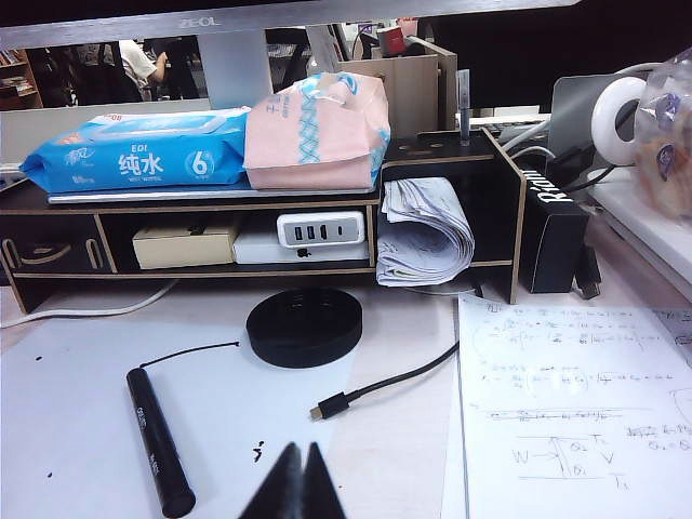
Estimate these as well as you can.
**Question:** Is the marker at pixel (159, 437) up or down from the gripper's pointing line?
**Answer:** Move down.

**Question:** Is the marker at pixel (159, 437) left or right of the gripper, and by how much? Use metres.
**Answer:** Best guess: 0.116 metres left.

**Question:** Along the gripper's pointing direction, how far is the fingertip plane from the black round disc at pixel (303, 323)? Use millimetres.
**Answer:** Still 268 millimetres.

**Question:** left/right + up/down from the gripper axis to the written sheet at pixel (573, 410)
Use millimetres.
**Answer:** Shift 152 millimetres right and 175 millimetres down.

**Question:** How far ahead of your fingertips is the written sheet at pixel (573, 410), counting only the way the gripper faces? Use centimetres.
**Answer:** Approx. 16.7 centimetres.

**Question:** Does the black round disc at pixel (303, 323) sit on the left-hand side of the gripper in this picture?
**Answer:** Yes.

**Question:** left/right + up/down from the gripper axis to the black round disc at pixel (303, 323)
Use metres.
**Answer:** Shift 0.039 metres left and 0.188 metres down.

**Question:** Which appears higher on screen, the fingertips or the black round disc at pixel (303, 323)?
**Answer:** The black round disc at pixel (303, 323) is higher in the 2D image.

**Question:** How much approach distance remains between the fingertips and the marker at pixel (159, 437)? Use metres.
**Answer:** About 0.143 metres.

